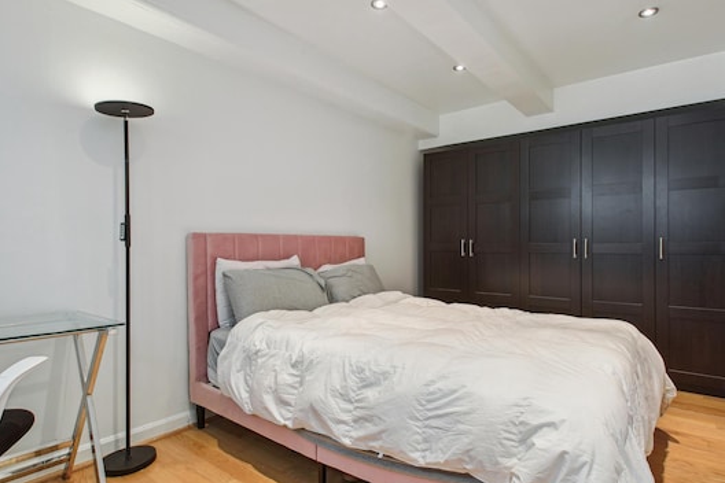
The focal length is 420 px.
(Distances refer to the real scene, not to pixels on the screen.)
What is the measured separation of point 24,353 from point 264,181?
68.5 inches

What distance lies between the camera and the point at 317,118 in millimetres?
3672

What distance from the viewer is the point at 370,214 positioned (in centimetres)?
425

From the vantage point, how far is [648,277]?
3.20 meters

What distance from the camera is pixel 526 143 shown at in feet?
12.5

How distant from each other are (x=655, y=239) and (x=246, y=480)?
10.9ft

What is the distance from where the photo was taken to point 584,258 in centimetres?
350

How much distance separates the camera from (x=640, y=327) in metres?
3.25

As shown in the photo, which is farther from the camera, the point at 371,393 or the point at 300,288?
the point at 300,288

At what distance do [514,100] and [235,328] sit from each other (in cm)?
303

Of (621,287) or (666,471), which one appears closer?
(666,471)

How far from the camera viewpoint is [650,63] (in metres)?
3.34

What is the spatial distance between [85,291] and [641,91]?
14.3 ft

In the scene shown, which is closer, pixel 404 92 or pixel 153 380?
pixel 153 380

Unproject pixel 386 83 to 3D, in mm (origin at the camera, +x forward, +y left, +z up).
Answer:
(3823, -228, 1463)

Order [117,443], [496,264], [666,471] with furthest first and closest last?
[496,264]
[117,443]
[666,471]

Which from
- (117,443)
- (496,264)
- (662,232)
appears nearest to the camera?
(117,443)

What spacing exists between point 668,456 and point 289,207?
294cm

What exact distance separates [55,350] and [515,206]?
140 inches

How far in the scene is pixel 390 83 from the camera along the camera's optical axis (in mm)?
3821

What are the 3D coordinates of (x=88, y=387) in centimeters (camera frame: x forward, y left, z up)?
(190, 120, -64)

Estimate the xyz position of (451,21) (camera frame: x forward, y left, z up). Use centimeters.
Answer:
(240, -52, 129)

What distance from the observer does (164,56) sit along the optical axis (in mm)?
2655
